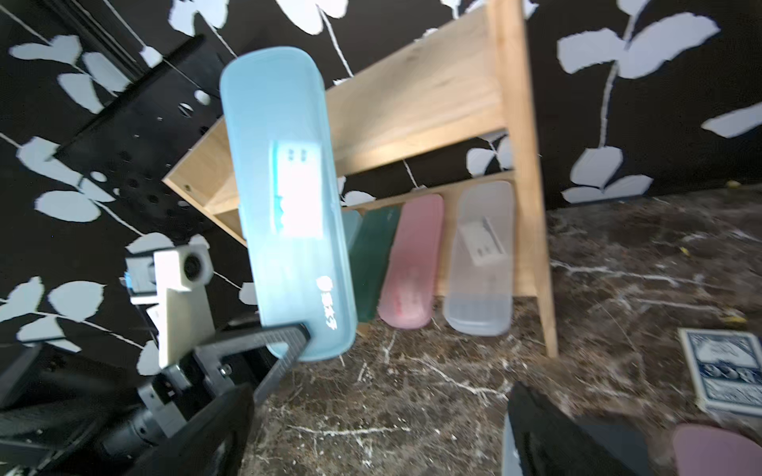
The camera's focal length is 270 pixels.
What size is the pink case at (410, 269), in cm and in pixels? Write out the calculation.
Real size ≈ 20.7 cm
Endpoints: (402, 328), (421, 197)
Size in pixels = √((421 - 402)² + (328 - 197)²) = 132 px
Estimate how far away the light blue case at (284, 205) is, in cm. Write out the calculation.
Real size ≈ 7.4 cm
Endpoints: (239, 212), (338, 197)
Size in pixels = √((338 - 239)² + (212 - 197)²) = 100 px
Distance from the camera = focal length · real size / size in pixels = 270 · 7.4 / 100 = 20.0 cm
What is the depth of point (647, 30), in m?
0.36
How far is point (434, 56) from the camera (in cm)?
26.0
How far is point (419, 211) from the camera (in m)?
0.44
